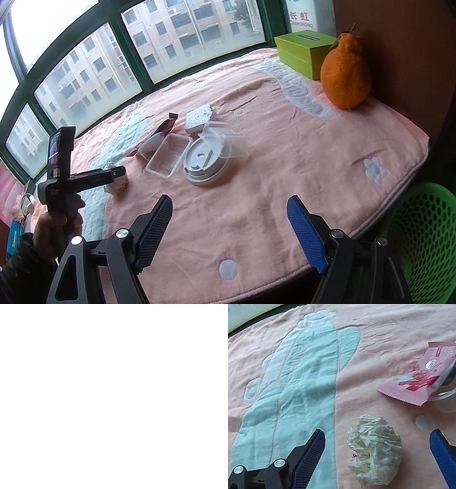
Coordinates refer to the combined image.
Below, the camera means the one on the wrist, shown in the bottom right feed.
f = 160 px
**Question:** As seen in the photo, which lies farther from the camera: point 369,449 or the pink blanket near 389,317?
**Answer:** pink blanket near 389,317

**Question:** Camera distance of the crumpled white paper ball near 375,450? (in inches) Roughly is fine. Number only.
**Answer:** 5

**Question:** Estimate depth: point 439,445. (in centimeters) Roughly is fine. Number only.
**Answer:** 9

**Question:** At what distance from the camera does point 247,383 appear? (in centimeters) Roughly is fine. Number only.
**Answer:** 28

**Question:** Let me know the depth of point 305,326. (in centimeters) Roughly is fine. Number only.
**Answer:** 35

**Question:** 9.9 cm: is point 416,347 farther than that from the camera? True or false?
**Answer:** True.

